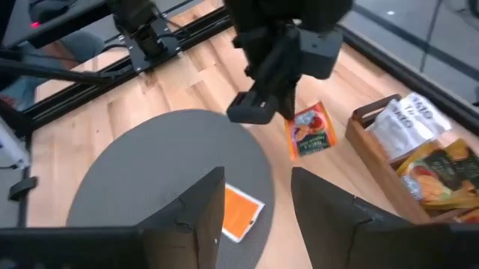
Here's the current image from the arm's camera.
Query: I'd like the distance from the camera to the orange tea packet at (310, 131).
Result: 35.7 cm
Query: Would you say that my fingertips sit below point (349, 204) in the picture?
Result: no
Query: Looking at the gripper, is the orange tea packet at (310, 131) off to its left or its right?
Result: right
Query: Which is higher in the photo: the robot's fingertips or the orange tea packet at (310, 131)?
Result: the orange tea packet at (310, 131)
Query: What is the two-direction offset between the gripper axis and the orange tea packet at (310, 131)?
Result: right: 9.7 cm; down: 6.3 cm
